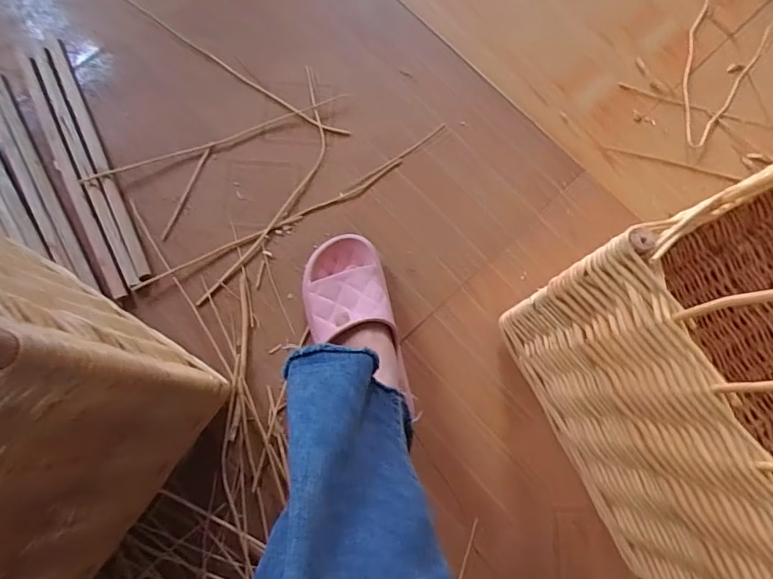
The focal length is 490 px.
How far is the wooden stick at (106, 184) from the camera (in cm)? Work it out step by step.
Edge pixels: (48, 46), (138, 281)
Physical span ~ 33.4 cm
Span in the image = sqrt((138 - 48)**2 + (281 - 46)**2) = 252 px
Depth = focal length * physical span / span in the image = 490 * 33.4 / 252 = 64.9 cm
